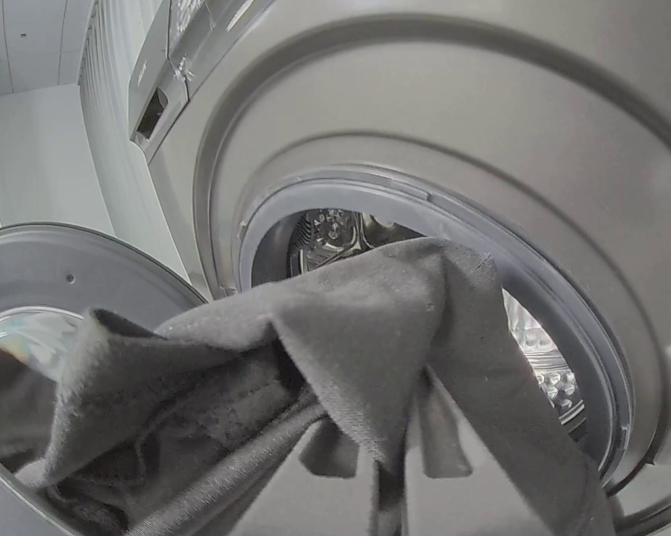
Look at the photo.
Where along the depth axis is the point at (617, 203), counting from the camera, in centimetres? Depth: 7.8cm.
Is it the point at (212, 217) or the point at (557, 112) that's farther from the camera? Looks like the point at (212, 217).
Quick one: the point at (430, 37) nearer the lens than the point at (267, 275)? yes
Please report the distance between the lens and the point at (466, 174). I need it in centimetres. About 11.5cm from the camera.
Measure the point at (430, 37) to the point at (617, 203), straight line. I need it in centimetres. Around 9.1cm.
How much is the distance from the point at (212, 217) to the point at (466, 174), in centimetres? About 25.4cm, straight-line.
